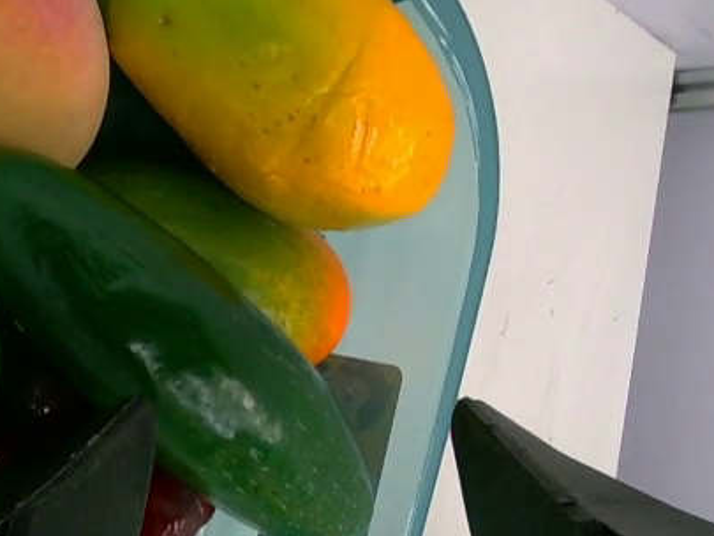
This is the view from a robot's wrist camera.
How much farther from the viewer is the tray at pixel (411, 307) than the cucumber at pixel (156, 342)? 10.8 cm
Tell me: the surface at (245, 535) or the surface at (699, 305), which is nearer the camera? The surface at (245, 535)
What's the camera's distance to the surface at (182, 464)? 16.2 cm
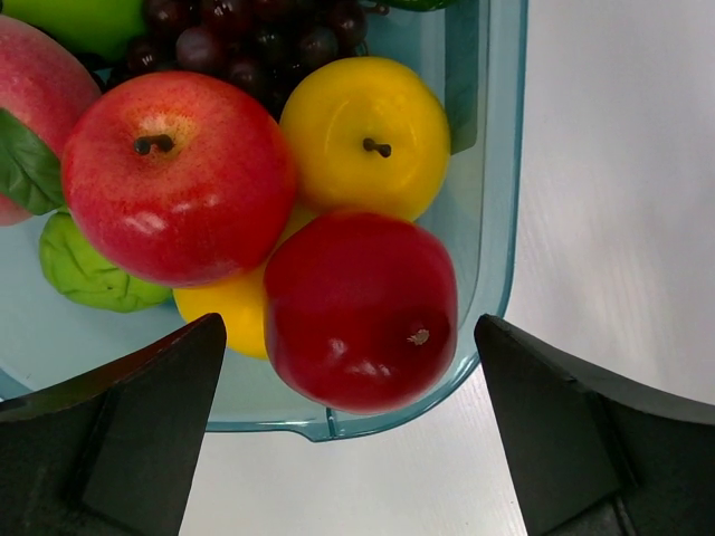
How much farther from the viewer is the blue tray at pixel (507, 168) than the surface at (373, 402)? 2.4 cm
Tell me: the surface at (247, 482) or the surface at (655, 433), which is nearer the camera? The surface at (655, 433)
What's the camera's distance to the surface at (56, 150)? 15.4 cm
